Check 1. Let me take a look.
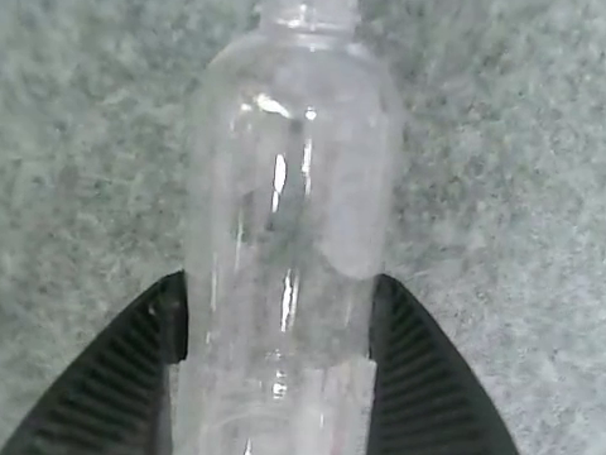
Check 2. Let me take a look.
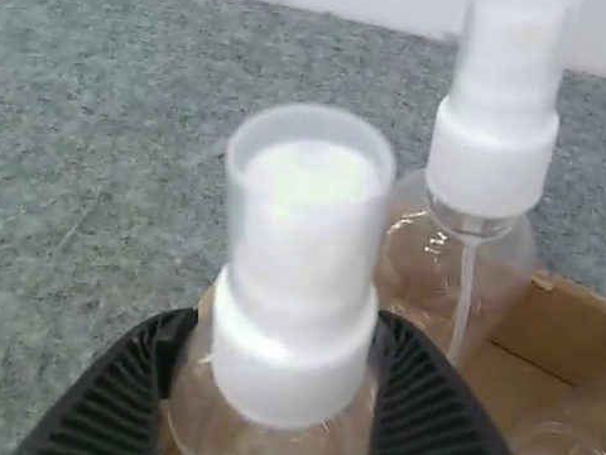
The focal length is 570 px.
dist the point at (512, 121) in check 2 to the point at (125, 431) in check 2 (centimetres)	8.4
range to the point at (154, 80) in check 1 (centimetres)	12.5
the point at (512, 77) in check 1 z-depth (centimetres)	14.7
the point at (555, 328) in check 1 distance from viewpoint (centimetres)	17.7
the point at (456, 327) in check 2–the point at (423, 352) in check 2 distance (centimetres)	4.9
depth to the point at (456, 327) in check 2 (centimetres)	15.1
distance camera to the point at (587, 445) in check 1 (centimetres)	19.6
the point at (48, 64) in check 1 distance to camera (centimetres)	11.9
